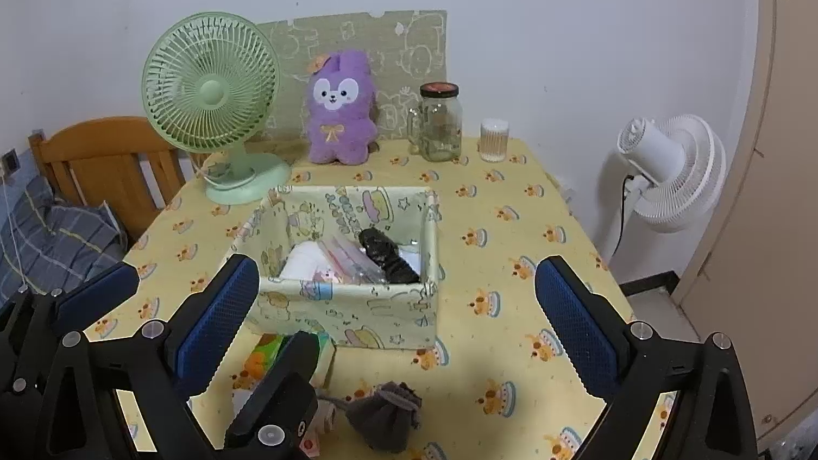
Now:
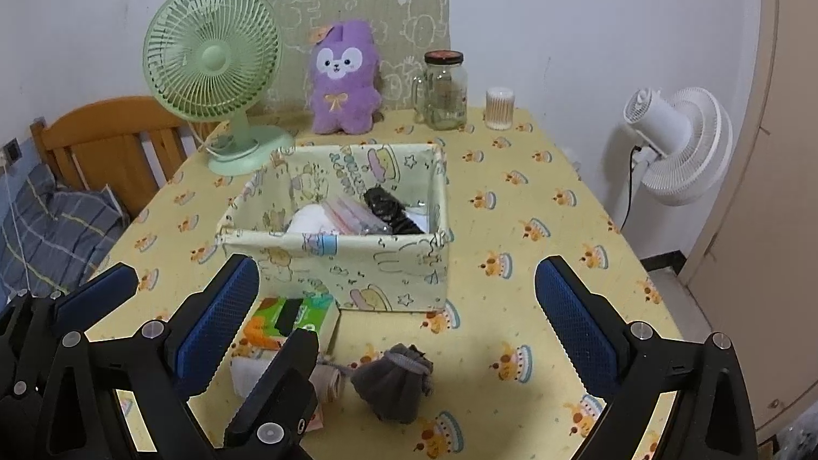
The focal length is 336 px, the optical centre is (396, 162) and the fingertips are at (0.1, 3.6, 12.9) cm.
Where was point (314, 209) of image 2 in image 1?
[310, 247]
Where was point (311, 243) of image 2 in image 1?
[308, 290]
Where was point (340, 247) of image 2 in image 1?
[336, 295]
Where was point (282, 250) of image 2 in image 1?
[280, 294]
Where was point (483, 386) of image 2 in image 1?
[468, 420]
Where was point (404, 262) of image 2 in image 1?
[395, 308]
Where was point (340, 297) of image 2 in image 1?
[335, 336]
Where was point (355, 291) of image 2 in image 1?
[349, 331]
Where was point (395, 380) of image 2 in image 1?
[387, 415]
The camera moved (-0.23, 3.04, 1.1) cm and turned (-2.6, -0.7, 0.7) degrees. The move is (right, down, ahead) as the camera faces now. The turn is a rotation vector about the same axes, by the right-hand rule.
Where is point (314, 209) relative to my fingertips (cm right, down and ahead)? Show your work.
Match in image 1: (310, 247)
Lens distortion: too large to triangulate
Depth by eye ≈ 37.9 cm
Right of the camera ≈ -9.5 cm
Down from the camera ≈ 5.5 cm
From the fingertips = (right, down, depth) - fingertips = (-9.5, 5.5, 37.9) - (0.1, 3.6, 12.9) = (-9.6, 1.9, 25.0) cm
If I closed now, would that point be between the fingertips? no
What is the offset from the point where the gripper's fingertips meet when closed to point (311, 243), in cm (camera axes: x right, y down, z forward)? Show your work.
Match in image 1: (308, 290)
Lens distortion: too large to triangulate
Depth by eye ≈ 24.3 cm
Right of the camera ≈ -6.4 cm
Down from the camera ≈ 6.1 cm
From the fingertips = (right, down, depth) - fingertips = (-6.4, 6.1, 24.3) - (0.1, 3.6, 12.9) = (-6.5, 2.5, 11.4) cm
If I closed now, would that point be between the fingertips? no
